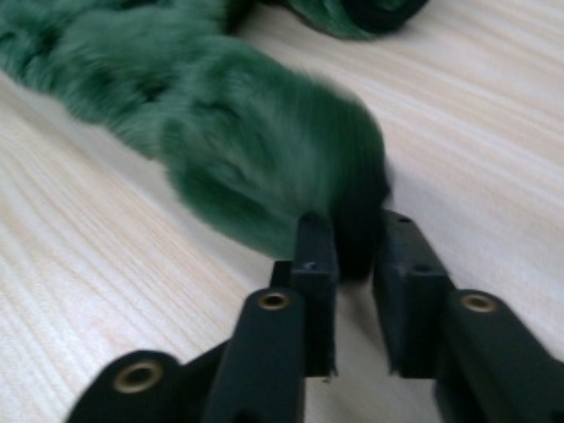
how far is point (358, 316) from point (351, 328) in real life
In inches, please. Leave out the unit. 0.3
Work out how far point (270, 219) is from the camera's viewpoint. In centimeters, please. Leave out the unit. 10.2
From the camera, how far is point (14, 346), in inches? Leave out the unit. 5.2
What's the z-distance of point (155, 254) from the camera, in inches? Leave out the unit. 5.5
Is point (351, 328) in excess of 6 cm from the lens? yes
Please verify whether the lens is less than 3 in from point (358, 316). no
